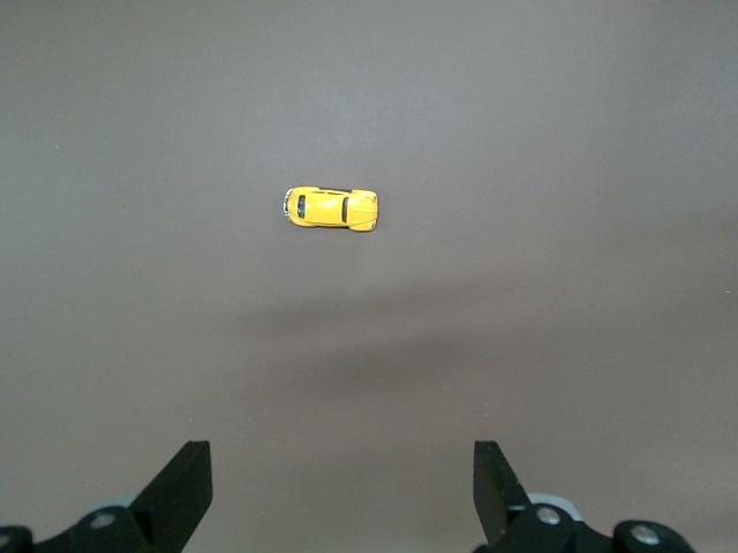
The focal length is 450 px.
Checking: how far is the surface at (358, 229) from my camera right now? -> The depth is 52.7 centimeters.
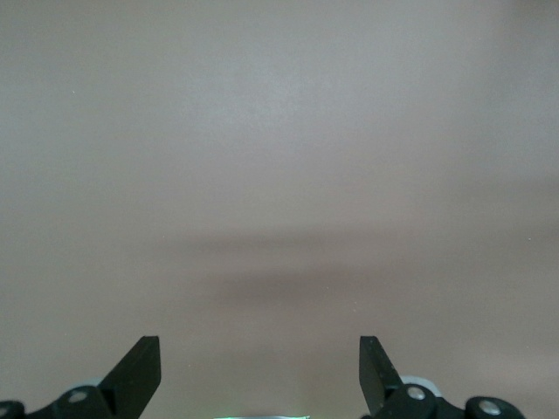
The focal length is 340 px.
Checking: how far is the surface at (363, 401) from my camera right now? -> The depth is 68.0 centimeters.
